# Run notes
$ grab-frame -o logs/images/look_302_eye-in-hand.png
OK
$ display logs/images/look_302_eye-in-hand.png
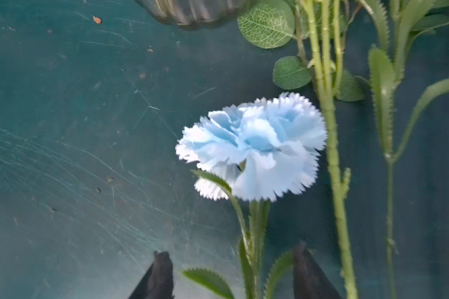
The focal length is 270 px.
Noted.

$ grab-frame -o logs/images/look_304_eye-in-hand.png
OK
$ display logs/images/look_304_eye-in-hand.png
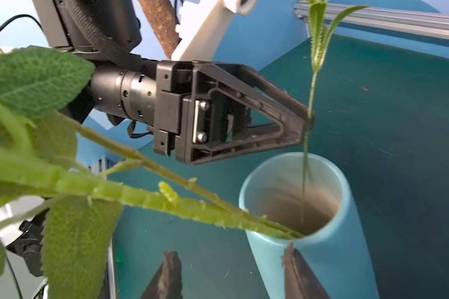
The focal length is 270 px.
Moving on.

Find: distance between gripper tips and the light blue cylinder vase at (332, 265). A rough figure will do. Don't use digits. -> Ninety-eight millimetres
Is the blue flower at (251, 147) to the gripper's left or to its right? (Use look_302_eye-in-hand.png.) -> Right
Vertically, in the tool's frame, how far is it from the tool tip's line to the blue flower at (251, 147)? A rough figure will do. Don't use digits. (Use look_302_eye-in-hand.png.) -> Twenty-four millimetres up
